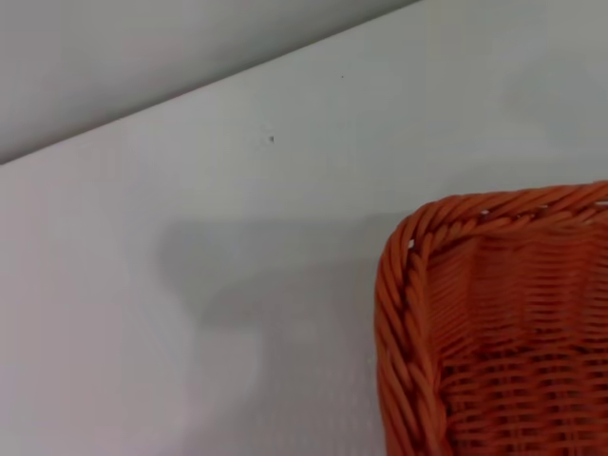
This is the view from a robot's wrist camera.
1. Who's farther from the camera here, pixel (558, 43) or the basket at (494, 313)?
pixel (558, 43)
2. Pixel (201, 23) is how far from the basket at (494, 313), in centimeters? Round it. Number only.
21
3. need distance pixel (159, 348) to pixel (153, 25)
[centimeters] Round it. Number only.
16
4. Estimate the camera's range to pixel (201, 23). [centimeters] Round it. Number only.
31
5. what is distance between pixel (270, 213) and pixel (558, 43)
[centimeters] Round it. Number only.
19
6. Depth of pixel (270, 213) from the viewer, in centimeters? Round it. Number only.
29
7. What depth would a depth sensor at the camera report for pixel (153, 25), in centimeters? Round it. Number only.
29
